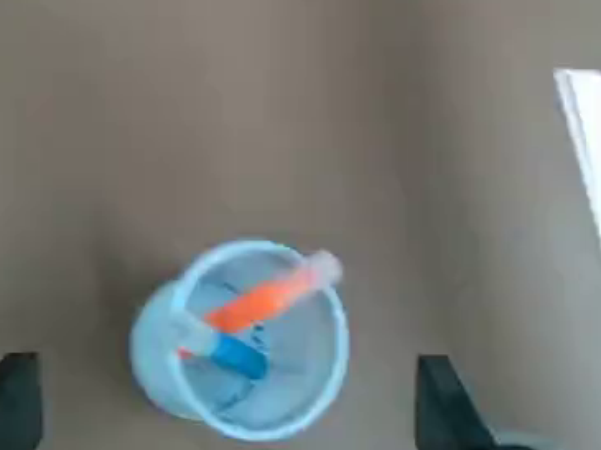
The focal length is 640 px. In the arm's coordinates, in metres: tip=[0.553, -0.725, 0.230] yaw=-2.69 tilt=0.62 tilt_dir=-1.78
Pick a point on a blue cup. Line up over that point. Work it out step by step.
Blue cup: pixel (237, 335)
Spot straight below the gripper: (94, 378)
Error right in the image ≈ 0.057 m
Error up in the image ≈ 0.020 m
Image right, in the arm's axes = (cos(yaw), sin(yaw)) = (cos(-2.69), sin(-2.69)) = (-0.900, -0.436)
Image up, in the arm's axes = (-sin(yaw), cos(yaw)) = (0.436, -0.900)
Move = error right * image right + error up * image up = 0.057 * (-0.900, -0.436) + 0.020 * (0.436, -0.900) = (-0.043, -0.043) m
Goal = tip + move = (0.553, -0.725) + (-0.043, -0.043) = (0.510, -0.768) m
Distance to move = sqrt((-0.043)^2 + (-0.043)^2) = 0.061 m
Already lined up (within 0.02 m)? 0.061 >= 0.02, so no
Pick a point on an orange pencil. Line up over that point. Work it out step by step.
Orange pencil: pixel (269, 292)
Spot straight below the gripper: (94, 378)
Error right in the image ≈ 0.057 m
Error up in the image ≈ 0.036 m
Image right, in the arm's axes = (cos(yaw), sin(yaw)) = (cos(-2.69), sin(-2.69)) = (-0.900, -0.436)
Image up, in the arm's axes = (-sin(yaw), cos(yaw)) = (0.436, -0.900)
Move = error right * image right + error up * image up = 0.057 * (-0.900, -0.436) + 0.036 * (0.436, -0.900) = (-0.036, -0.057) m
Goal = tip + move = (0.553, -0.725) + (-0.036, -0.057) = (0.517, -0.782) m
Distance to move = sqrt((-0.036)^2 + (-0.057)^2) = 0.067 m
Already lined up (within 0.02 m)? 0.067 >= 0.02, so no
